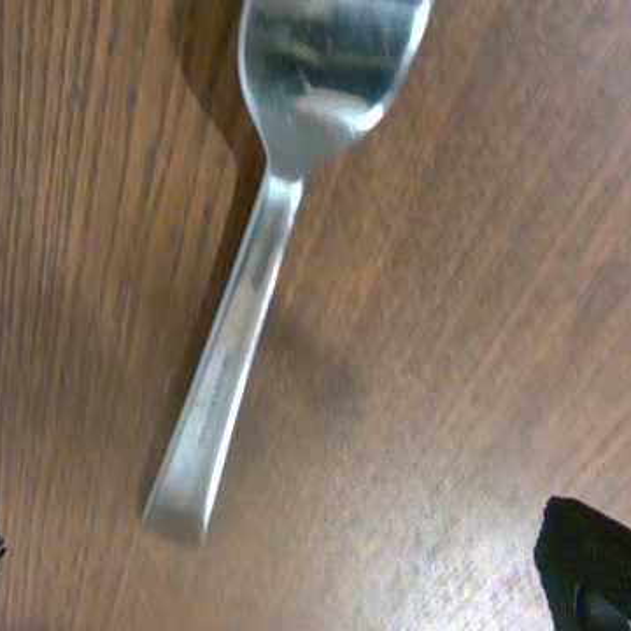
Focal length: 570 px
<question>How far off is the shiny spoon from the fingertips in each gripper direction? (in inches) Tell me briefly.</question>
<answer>Should be 0.4 inches to the right, 2.8 inches up and 1.4 inches forward.</answer>
